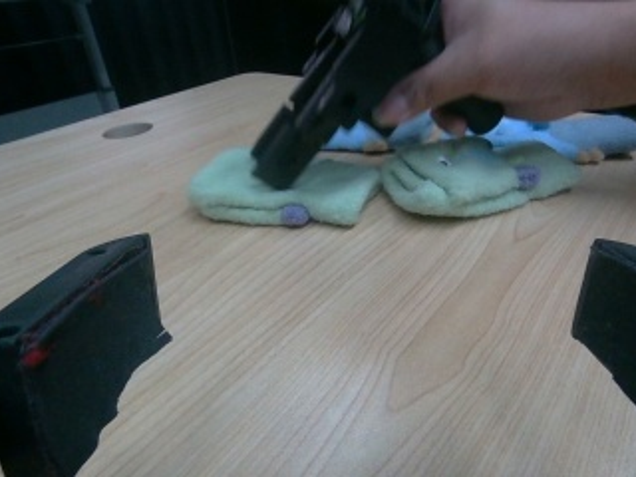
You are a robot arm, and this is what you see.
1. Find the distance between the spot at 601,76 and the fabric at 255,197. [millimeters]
193mm.
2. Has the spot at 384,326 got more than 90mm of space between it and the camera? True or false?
True.
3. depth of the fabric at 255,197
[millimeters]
256mm.
